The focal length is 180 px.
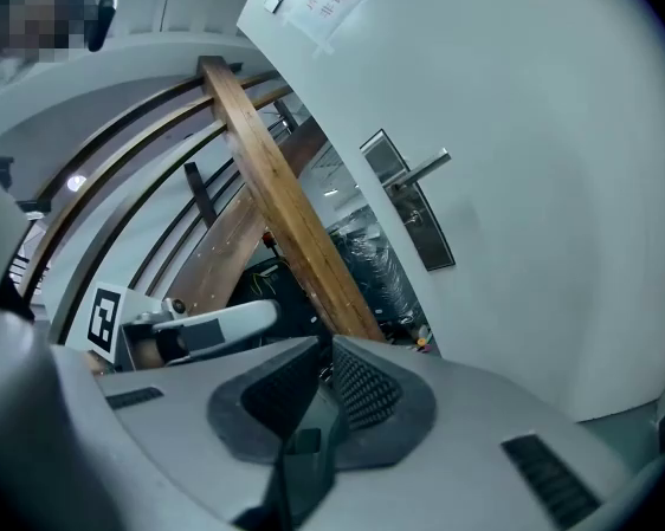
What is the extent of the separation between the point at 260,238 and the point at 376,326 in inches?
25.48

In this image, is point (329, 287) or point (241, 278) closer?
point (329, 287)

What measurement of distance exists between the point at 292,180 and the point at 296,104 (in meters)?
3.628

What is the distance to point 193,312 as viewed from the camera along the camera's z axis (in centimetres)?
50.7

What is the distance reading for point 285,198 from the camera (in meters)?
0.651

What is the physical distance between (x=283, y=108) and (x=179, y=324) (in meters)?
4.109

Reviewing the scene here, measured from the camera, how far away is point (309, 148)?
102.2 cm

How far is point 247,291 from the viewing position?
1.051 meters

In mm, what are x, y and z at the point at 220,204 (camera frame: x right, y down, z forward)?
(-1328, -720, 1821)

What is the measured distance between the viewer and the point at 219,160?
1800mm

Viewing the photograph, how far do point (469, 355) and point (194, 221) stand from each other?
2374mm

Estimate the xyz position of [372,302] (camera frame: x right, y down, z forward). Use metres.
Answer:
(0.282, 0.262, 1.252)

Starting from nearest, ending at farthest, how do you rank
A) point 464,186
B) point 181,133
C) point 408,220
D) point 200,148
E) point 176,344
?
point 176,344 < point 464,186 < point 408,220 < point 200,148 < point 181,133

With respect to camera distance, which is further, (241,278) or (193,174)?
(193,174)

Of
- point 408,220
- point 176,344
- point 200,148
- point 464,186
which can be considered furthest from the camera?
point 200,148

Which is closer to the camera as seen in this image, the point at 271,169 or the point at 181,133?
the point at 271,169

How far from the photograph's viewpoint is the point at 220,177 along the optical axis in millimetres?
1829

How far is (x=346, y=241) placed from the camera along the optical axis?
116.5cm

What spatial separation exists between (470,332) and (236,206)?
934 millimetres

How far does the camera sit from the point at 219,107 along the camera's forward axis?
1.868ft

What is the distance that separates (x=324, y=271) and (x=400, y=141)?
50.0 cm

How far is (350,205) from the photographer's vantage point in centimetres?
340.0

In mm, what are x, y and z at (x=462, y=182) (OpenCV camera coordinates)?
(252, -154, 282)
